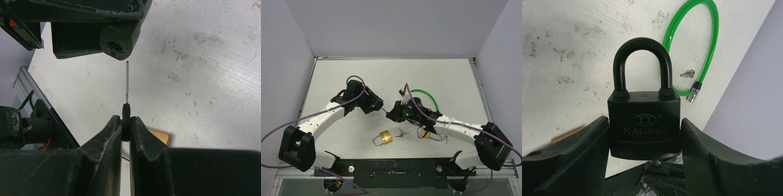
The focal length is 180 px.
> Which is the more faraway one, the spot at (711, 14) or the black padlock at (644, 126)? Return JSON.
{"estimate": "spot at (711, 14)"}
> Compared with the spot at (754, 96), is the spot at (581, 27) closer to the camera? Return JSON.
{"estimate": true}
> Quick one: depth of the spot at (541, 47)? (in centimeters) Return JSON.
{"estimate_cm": 18.4}
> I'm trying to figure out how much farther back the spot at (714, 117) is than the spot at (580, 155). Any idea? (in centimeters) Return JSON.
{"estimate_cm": 70.4}
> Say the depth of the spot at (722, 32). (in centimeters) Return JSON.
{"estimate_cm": 45.4}
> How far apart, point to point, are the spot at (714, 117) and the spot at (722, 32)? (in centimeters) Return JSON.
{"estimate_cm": 42.8}
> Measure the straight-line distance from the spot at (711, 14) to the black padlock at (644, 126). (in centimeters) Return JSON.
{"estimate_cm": 34.2}
